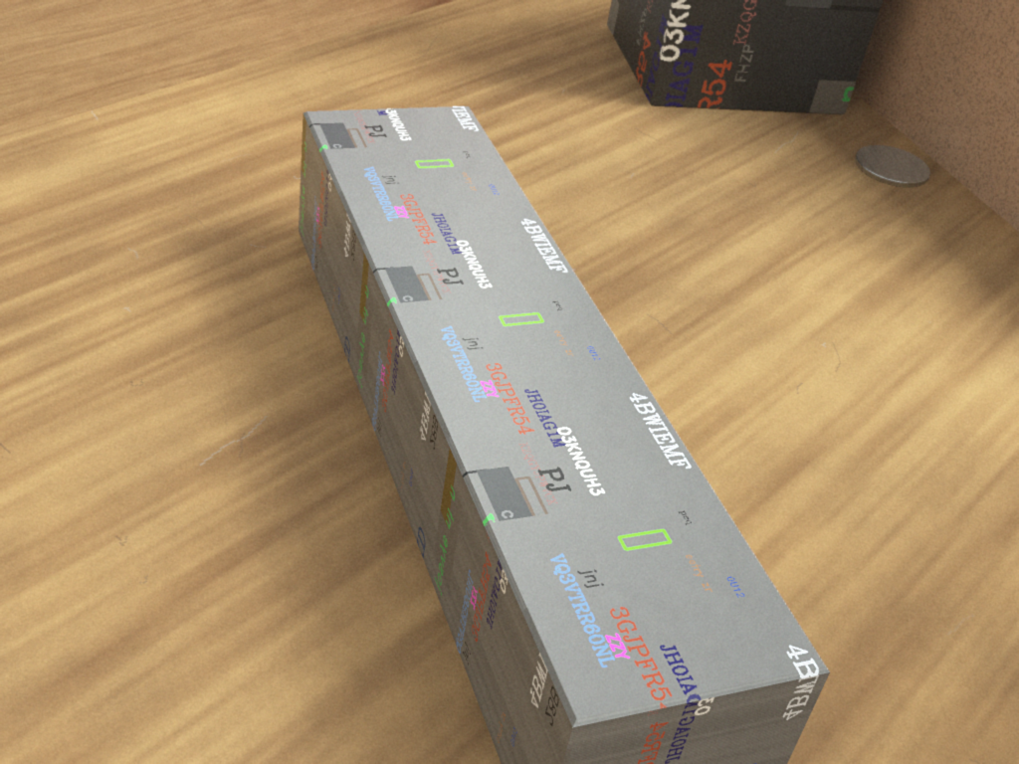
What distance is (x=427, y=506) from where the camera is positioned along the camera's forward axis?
0.26 meters

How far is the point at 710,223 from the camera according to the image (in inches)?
15.28

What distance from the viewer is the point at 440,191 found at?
0.31 m

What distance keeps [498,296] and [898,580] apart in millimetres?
108

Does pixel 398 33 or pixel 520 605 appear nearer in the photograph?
pixel 520 605

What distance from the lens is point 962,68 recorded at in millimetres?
425

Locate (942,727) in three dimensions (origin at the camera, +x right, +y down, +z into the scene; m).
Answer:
(0.085, 0.068, 0.248)

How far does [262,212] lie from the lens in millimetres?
358

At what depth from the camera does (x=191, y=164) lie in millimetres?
373

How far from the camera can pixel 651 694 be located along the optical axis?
0.20 meters

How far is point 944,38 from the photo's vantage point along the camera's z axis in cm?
43.1

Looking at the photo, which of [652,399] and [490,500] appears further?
[652,399]

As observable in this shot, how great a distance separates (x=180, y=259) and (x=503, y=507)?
0.15 meters

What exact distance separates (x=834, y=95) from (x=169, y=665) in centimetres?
32.5

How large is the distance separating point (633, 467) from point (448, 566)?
0.04 metres

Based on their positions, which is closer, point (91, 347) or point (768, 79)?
point (91, 347)

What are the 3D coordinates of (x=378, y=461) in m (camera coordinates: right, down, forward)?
(-0.030, 0.018, 0.285)
